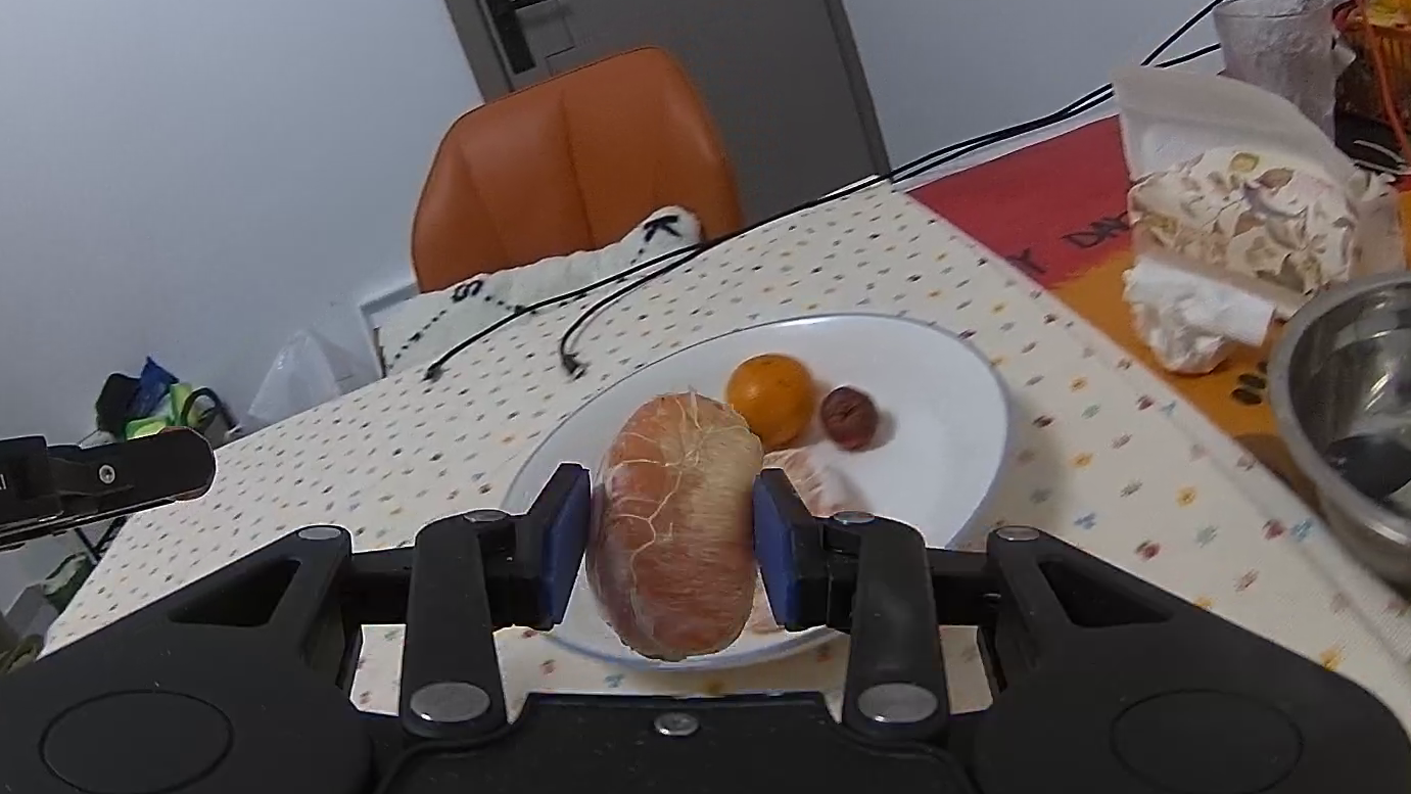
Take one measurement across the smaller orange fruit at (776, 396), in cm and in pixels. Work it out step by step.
True size ~ 3.9 cm
Edge pixels: (746, 361), (804, 428)
Apparent size = sqrt((804 - 746)**2 + (428 - 361)**2) = 89 px
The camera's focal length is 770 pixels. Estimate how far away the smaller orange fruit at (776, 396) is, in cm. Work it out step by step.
Distance from the camera = focal length * true size / apparent size = 770 * 3.9 / 89 = 33.7 cm
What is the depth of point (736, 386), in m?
0.34
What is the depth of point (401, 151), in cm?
171.7
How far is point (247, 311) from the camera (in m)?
1.77
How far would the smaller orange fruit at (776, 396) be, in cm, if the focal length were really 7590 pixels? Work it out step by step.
Distance from the camera = focal length * true size / apparent size = 7590 * 3.9 / 89 = 332.6 cm
